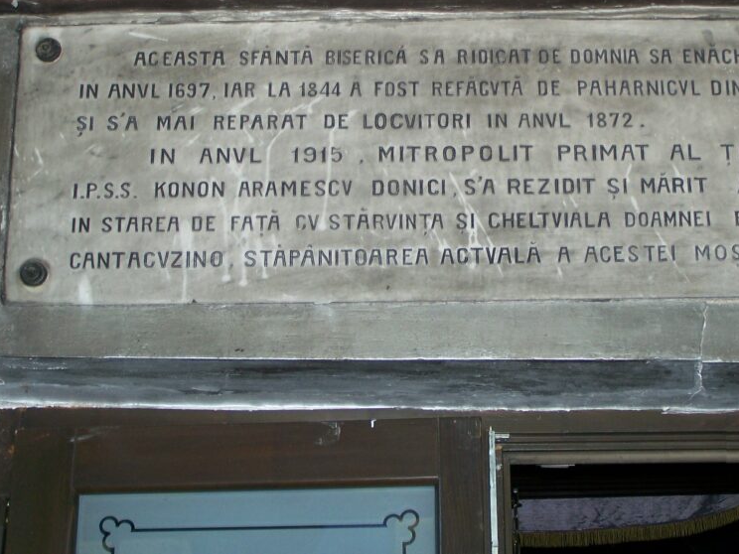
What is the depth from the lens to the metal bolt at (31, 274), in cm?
241.3
